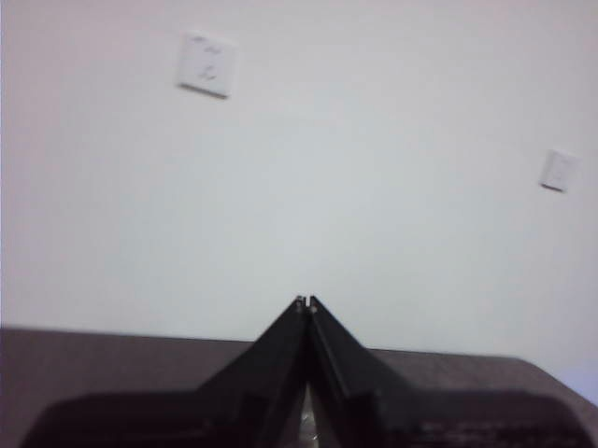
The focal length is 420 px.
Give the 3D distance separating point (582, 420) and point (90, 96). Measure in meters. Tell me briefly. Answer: Looks like 1.111 metres.
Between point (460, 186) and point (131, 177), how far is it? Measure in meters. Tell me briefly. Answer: 0.671 metres
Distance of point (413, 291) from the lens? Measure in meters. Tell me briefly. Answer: I'd say 0.978 metres.
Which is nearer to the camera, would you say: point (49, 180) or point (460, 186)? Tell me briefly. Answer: Closer: point (49, 180)
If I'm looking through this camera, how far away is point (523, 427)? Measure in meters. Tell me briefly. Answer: Approximately 0.052 metres.
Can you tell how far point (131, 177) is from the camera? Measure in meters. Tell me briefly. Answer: Its depth is about 0.742 metres.
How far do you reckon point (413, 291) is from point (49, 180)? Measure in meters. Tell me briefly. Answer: The distance is about 0.760 metres.
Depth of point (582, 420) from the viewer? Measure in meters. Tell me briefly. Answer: Depth: 0.864 metres.
